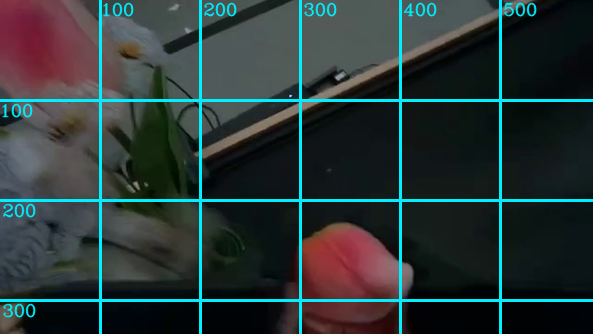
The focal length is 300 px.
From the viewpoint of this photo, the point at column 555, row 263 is 0.35 m away.
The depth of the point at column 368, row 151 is 0.40 m.
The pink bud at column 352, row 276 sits 0.08 m from the camera.
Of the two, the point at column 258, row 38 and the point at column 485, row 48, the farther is the point at column 258, row 38.
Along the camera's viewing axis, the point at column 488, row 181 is 0.39 m out.
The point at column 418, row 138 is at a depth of 0.41 m.
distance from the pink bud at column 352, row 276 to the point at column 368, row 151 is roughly 0.34 m
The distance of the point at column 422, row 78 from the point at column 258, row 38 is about 1.25 m.
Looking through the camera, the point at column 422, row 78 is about 0.43 m away.
